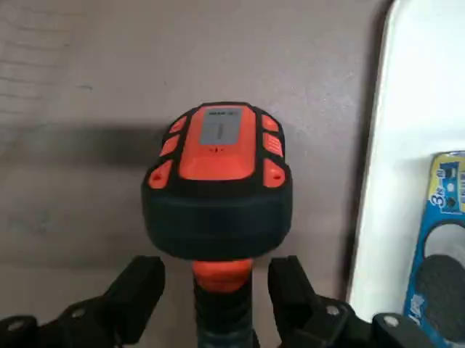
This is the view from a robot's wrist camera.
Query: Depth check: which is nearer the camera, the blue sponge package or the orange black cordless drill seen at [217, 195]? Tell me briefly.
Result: The orange black cordless drill sits closer.
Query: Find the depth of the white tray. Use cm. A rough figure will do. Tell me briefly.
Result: Its depth is about 19 cm.
